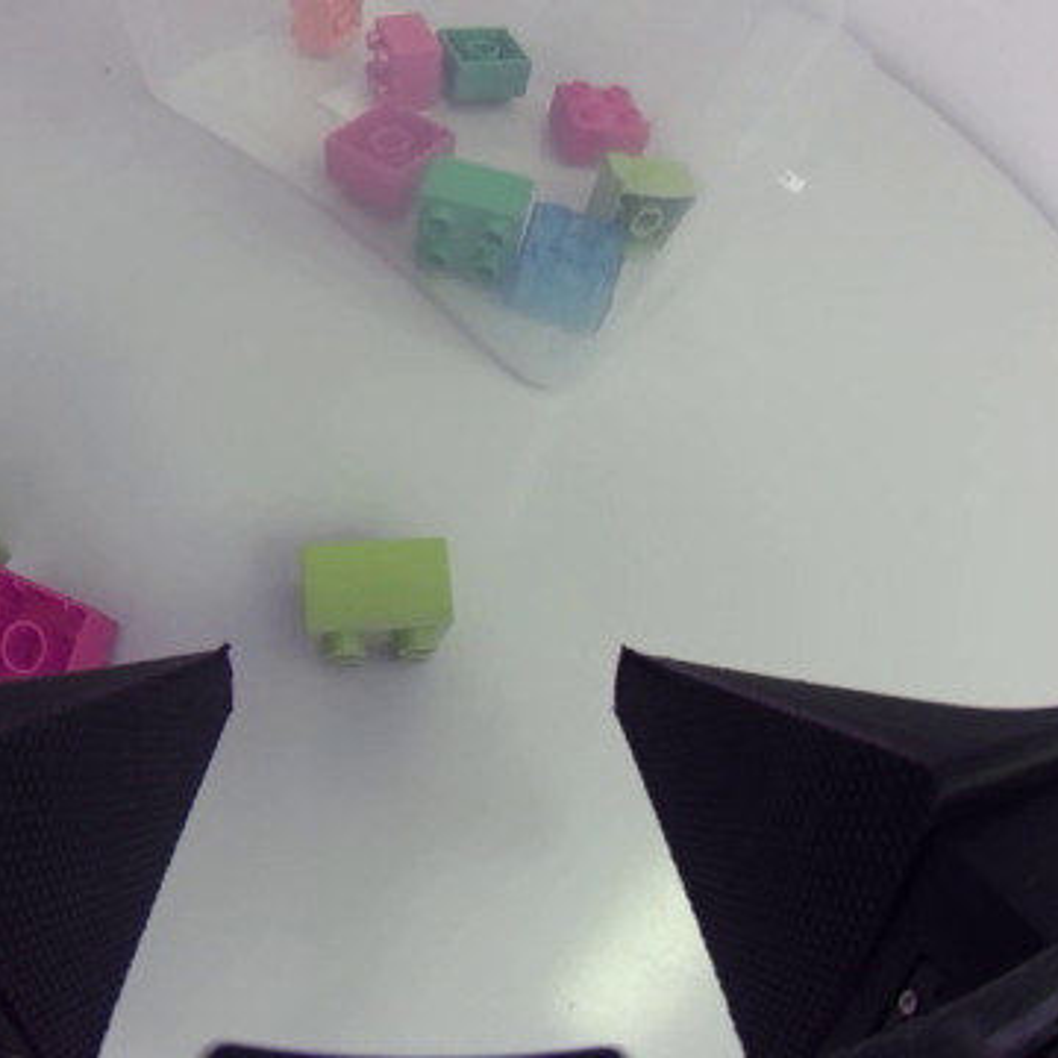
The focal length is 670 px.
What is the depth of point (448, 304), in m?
0.20
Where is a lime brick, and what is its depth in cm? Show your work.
Location: (380, 598)
Endpoints: (301, 601), (451, 601)
Size in pixels = 451 − 301 = 150 px
True size ≈ 3.2 cm
Depth = focal length × true size / size in pixels = 670 × 3.2 / 150 = 14.3 cm
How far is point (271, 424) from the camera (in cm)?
18.6
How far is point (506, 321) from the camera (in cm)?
20.3
